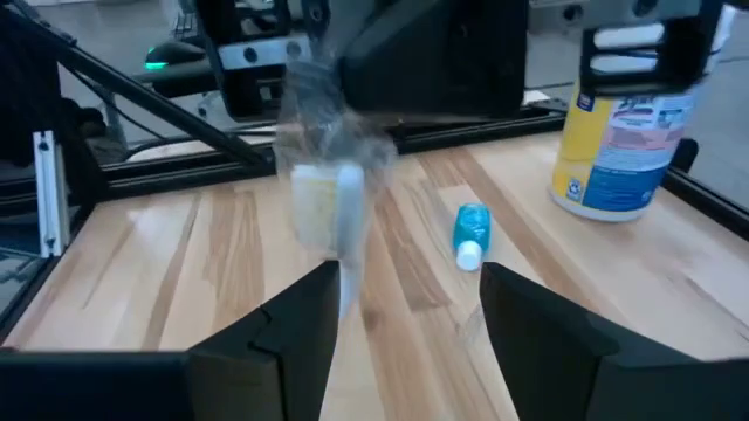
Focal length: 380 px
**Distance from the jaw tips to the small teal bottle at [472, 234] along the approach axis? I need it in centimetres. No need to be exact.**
27 cm

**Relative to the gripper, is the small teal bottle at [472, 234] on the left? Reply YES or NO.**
NO

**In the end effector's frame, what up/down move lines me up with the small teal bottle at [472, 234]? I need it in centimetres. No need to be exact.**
down: 11 cm

